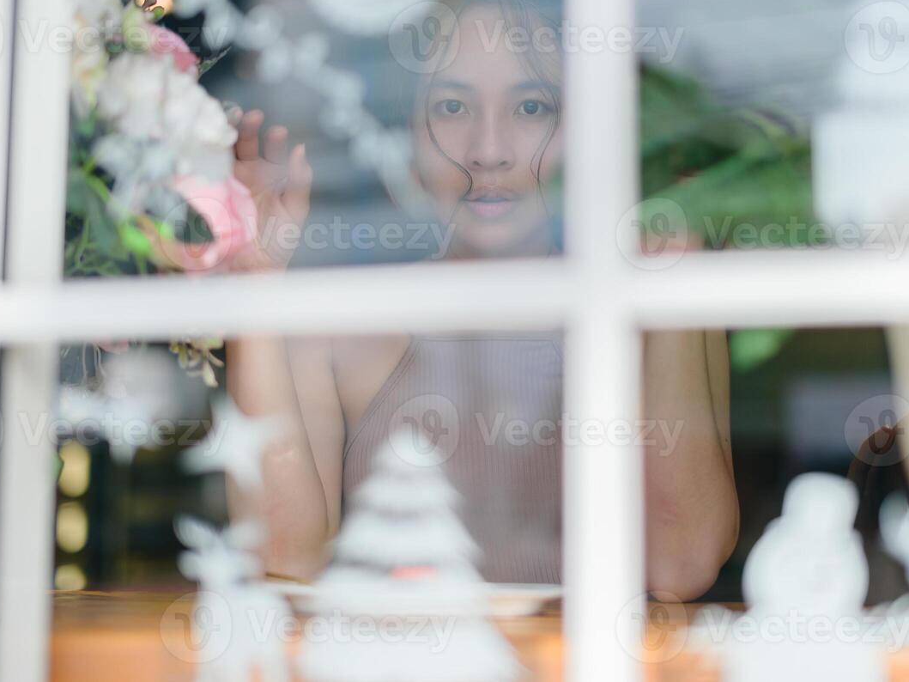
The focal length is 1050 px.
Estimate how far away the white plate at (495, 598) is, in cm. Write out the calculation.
Opposite edges: (280, 594), (559, 600)
Actual size ≈ 24.7 cm
Size in the image = √((559 − 280)² + (600 − 594)²) = 279 px
Depth = focal length × actual size ÷ size in the image = 1050 × 24.7 ÷ 279 = 93.0 cm
